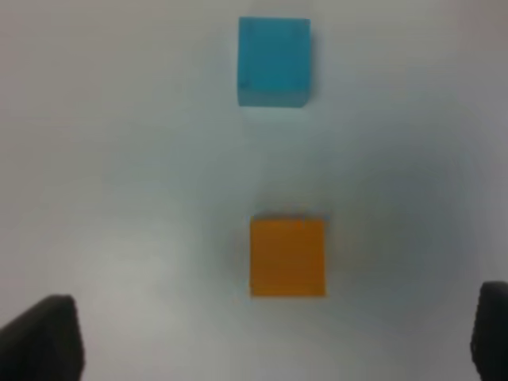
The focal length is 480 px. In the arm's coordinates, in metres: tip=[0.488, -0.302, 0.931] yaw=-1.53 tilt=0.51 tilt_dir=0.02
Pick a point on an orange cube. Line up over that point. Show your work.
Orange cube: pixel (287, 255)
Going straight down, the gripper lands at: (248, 278)
Error right in the picture ≈ 0.020 m
Error up in the picture ≈ 0.011 m
Picture right, in the arm's axes = (cos(yaw), sin(yaw)) = (cos(-1.53), sin(-1.53)) = (0.041, -0.999)
Picture up, in the arm's axes = (-sin(yaw), cos(yaw)) = (0.999, 0.041)
Move = error right · picture right + error up · picture up = 0.020 · (0.041, -0.999) + 0.011 · (0.999, 0.041) = (0.012, -0.020) m
New position = tip + move = (0.488, -0.302) + (0.012, -0.020) = (0.500, -0.322) m
Distance to move = √(0.012² + (-0.020)²) = 0.023 m
Lined up already (within 0.02 m)? 0.023 ≥ 0.02, so no
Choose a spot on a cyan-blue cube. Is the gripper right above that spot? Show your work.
Cyan-blue cube: pixel (274, 60)
Going straight down, the gripper lands at: (248, 278)
Error right in the picture ≈ 0.014 m
Error up in the picture ≈ 0.114 m
Picture right, in the arm's axes = (cos(yaw), sin(yaw)) = (cos(-1.53), sin(-1.53)) = (0.041, -0.999)
Picture up, in the arm's axes = (-sin(yaw), cos(yaw)) = (0.999, 0.041)
Move = error right · picture right + error up · picture up = 0.014 · (0.041, -0.999) + 0.114 · (0.999, 0.041) = (0.114, -0.009) m
New position = tip + move = (0.488, -0.302) + (0.114, -0.009) = (0.602, -0.311) m
Distance to move = √(0.114² + (-0.009)²) = 0.114 m
Lined up (within 0.02 m)? 0.114 ≥ 0.02, so no
